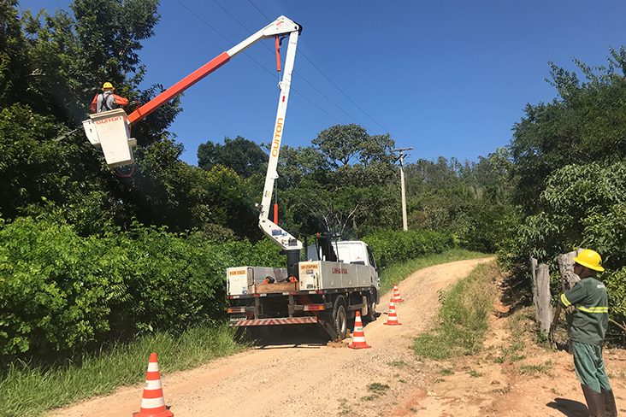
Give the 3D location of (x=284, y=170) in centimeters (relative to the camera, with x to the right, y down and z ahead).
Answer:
(-349, -464, 5338)

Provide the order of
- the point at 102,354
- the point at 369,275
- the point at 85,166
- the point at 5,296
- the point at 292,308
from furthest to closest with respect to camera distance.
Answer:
the point at 85,166, the point at 369,275, the point at 292,308, the point at 102,354, the point at 5,296

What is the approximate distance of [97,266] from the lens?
22.1ft

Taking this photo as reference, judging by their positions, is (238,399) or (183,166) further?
(183,166)

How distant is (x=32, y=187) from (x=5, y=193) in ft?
3.23

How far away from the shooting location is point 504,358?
7.68 meters

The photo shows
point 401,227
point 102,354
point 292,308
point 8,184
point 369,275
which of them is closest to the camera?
point 102,354

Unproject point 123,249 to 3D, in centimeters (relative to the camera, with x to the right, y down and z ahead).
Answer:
(-351, 75, 810)

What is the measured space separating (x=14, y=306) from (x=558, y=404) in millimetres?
6814

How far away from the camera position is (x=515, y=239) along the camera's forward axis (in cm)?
1283

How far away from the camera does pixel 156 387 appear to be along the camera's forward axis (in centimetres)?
515

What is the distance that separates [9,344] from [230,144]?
7114cm

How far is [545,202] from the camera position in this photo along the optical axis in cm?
1044

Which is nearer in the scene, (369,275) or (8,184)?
(8,184)

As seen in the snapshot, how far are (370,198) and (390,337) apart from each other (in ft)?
93.4

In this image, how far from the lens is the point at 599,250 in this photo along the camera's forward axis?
7809 mm

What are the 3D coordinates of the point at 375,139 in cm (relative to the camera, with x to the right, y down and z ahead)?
(795, -883, 5612)

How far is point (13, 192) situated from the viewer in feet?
37.0

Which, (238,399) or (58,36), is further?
(58,36)

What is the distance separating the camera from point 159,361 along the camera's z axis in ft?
25.2

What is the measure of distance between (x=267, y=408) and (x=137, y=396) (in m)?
2.08

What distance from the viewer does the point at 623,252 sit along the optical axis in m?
7.71

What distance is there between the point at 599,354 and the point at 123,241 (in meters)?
7.71
